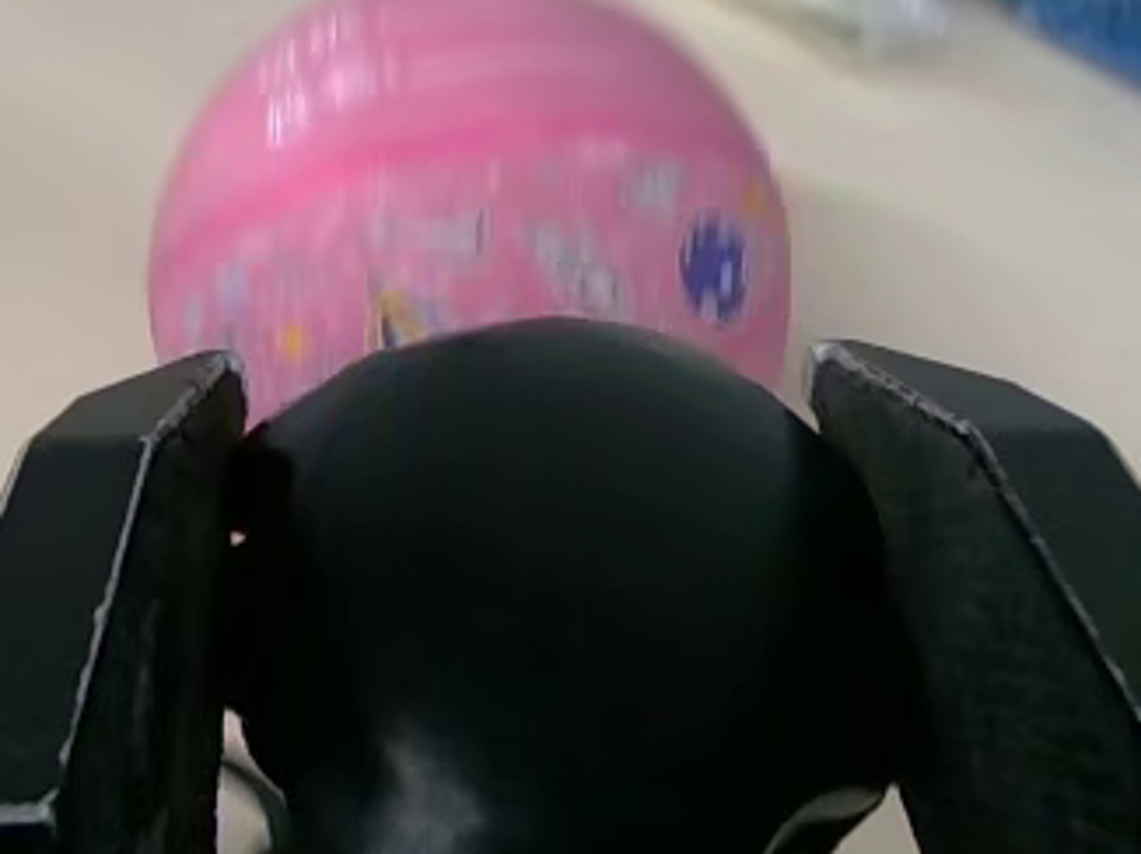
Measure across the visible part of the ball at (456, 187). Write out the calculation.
True size ≈ 16.4 cm
Opposite edges: (158, 206), (769, 168)
Apparent size = √((769 - 158)² + (206 - 168)²) = 612 px
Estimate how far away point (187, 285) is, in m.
0.356
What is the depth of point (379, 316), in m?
0.322
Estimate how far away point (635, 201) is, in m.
0.327
